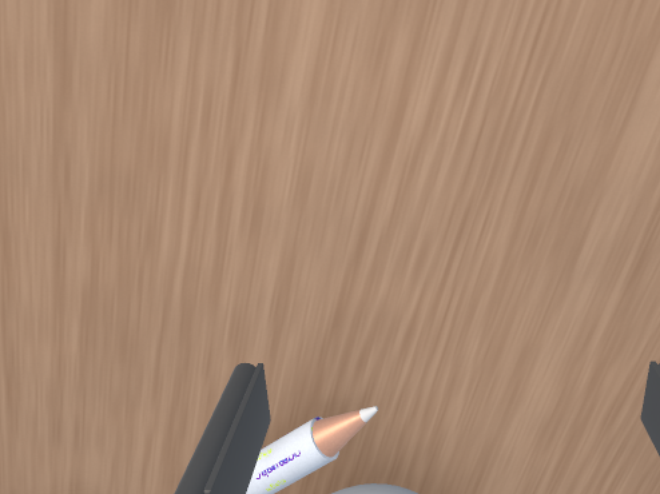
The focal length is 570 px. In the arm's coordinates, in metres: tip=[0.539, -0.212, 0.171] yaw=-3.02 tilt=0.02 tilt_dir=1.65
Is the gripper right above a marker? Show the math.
Marker: pixel (302, 453)
Spot straight below the gripper: (442, 242)
Gap right in the picture ≈ -0.054 m
Gap up in the picture ≈ -0.083 m
Picture right, in the arm's axes = (cos(yaw), sin(yaw)) = (cos(-3.02), sin(-3.02)) = (-0.993, -0.121)
Picture up, in the arm's axes = (-sin(yaw), cos(yaw)) = (0.121, -0.993)
Move = gap right × picture right + gap up × picture up = -0.054 × (-0.993, -0.121) + (-0.083) × (0.121, -0.993) = (0.044, 0.089) m
Target = tip + move = (0.539, -0.212) + (0.044, 0.089) = (0.583, -0.123) m
Length of the move = √(0.044² + 0.089²) = 0.099 m
Lined up (within 0.02 m)? 0.099 ≥ 0.02, so no
